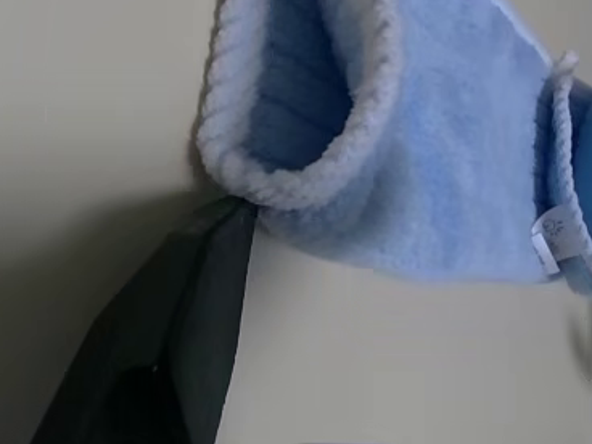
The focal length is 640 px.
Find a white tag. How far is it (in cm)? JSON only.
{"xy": [554, 235], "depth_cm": 27.7}
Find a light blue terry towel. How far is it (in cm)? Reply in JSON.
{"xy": [435, 131], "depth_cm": 18.6}
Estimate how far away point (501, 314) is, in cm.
27.8
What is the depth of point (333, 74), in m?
0.153
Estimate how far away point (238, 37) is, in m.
0.132
